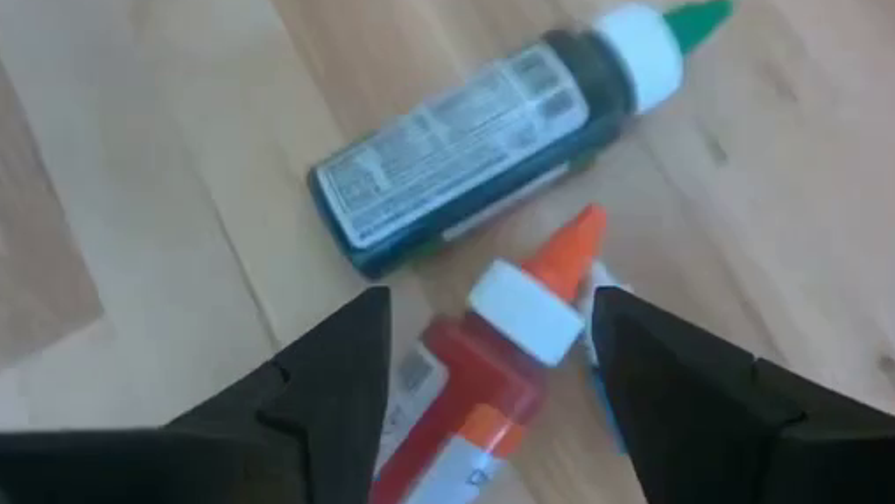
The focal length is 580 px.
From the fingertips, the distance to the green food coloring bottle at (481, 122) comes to 4.8 cm.
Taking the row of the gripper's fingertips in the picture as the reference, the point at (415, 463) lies below it.
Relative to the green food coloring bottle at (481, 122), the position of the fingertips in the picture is lower.
